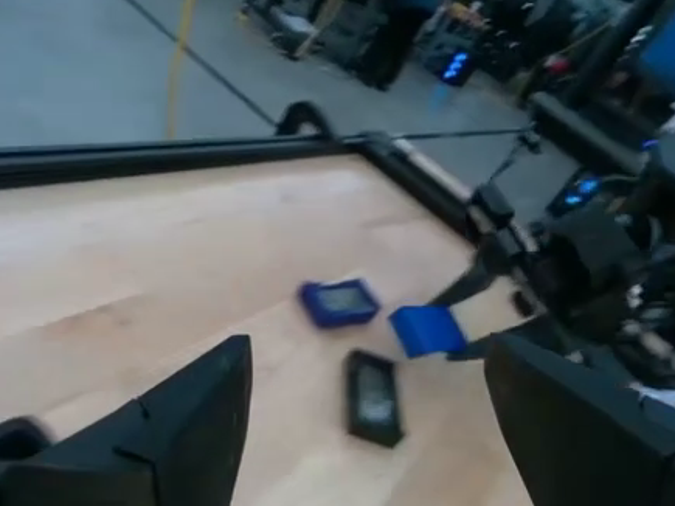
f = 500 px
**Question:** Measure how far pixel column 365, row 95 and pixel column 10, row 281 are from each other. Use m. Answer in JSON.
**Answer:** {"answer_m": 4.20}

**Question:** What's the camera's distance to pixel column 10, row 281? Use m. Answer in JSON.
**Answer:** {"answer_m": 0.27}

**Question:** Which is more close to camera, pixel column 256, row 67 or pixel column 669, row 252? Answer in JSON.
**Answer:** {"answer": "pixel column 669, row 252"}

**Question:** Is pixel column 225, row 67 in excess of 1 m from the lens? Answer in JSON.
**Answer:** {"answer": true}

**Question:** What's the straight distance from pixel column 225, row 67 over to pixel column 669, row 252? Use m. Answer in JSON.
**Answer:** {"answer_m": 3.29}

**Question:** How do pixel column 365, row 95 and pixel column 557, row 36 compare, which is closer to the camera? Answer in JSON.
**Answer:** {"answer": "pixel column 365, row 95"}

